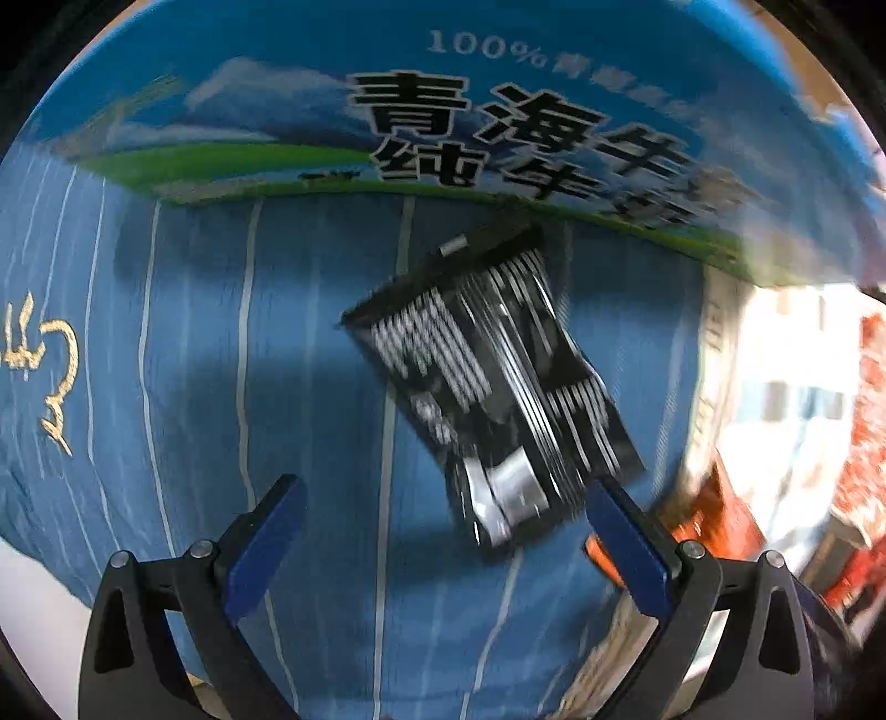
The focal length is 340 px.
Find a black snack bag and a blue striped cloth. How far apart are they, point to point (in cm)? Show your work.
Black snack bag: pixel (496, 388), depth ≈ 12.2 cm
Blue striped cloth: pixel (220, 376), depth ≈ 11.4 cm
Gap in the image plane ≈ 10.9 cm
Depth gap = 12.2 - 11.4 = 0.8 cm
Distance = √(gap in the image plane² + depth gap²) = √(10.9² + 0.8²) = 10.9 cm
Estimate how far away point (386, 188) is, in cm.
10.7
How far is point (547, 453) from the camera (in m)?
0.128
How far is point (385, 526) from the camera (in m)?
0.128
